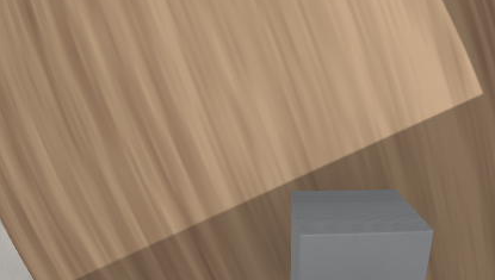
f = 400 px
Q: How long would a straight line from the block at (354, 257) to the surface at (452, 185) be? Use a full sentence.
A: A string stretched from the block at (354, 257) to the surface at (452, 185) would measure 6.6 cm.
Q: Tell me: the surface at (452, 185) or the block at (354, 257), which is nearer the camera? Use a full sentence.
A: Of the surface at (452, 185) and the block at (354, 257), the camera is closer to the block at (354, 257).
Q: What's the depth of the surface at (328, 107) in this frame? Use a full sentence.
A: The distance between the lens and the surface at (328, 107) is 14.5 cm.
